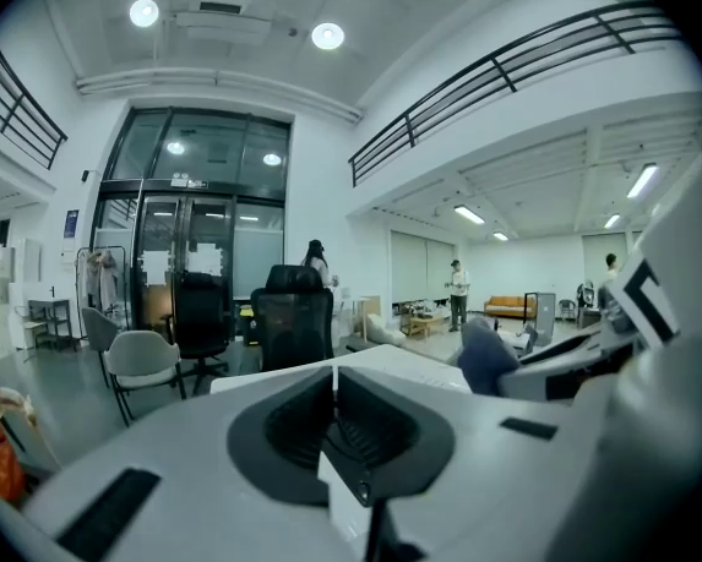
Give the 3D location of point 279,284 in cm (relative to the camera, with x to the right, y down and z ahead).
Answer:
(-41.7, 2.3, 103.8)

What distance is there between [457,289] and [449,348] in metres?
1.845

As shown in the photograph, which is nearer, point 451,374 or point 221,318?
point 451,374

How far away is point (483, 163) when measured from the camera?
195.6cm

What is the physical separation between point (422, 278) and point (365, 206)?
2781mm

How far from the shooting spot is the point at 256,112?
2.571 meters

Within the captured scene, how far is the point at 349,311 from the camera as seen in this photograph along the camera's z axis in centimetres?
327.0

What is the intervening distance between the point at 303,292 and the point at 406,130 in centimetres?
293.6

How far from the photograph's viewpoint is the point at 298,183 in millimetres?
2967

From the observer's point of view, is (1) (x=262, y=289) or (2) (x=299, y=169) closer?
(1) (x=262, y=289)

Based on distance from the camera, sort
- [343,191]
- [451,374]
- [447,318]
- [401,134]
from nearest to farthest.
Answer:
[451,374]
[401,134]
[343,191]
[447,318]

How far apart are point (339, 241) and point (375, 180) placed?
126.9 cm

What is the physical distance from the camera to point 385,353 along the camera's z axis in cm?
72.3

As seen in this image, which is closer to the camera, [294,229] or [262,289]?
[262,289]

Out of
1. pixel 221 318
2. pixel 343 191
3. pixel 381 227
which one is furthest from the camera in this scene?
pixel 381 227

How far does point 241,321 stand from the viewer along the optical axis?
261.7 centimetres

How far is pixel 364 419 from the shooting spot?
73 mm

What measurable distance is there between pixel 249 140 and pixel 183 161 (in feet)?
4.228

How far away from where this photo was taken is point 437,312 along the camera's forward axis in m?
4.571

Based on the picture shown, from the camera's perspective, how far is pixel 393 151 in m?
2.541

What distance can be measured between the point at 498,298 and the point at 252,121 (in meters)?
8.134

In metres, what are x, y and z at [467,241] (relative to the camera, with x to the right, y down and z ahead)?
(4.480, -1.476, 6.454)

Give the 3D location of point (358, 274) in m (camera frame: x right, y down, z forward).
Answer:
(0.147, -0.121, 3.662)
